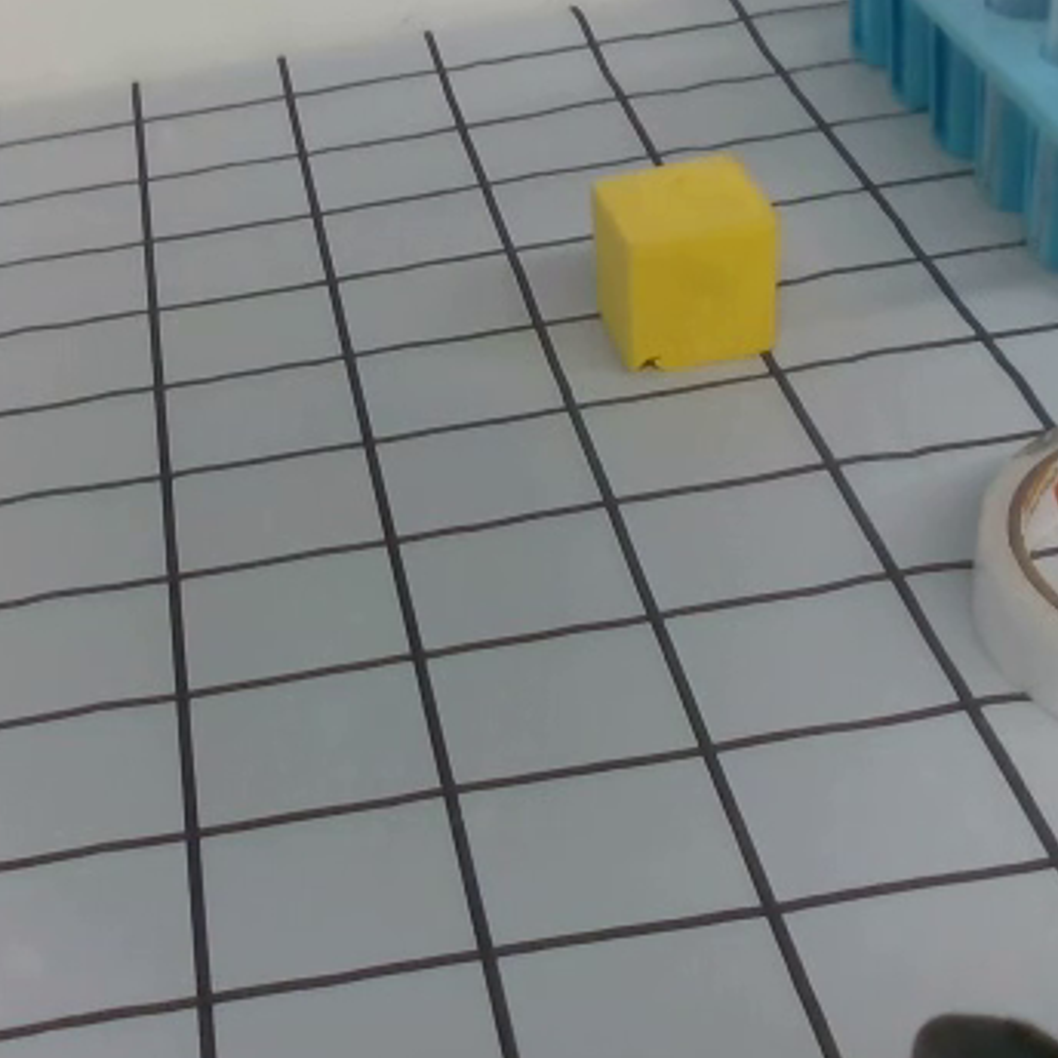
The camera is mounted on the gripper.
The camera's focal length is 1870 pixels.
To fit around the yellow cube, the fingers should spread 1.8 inches.
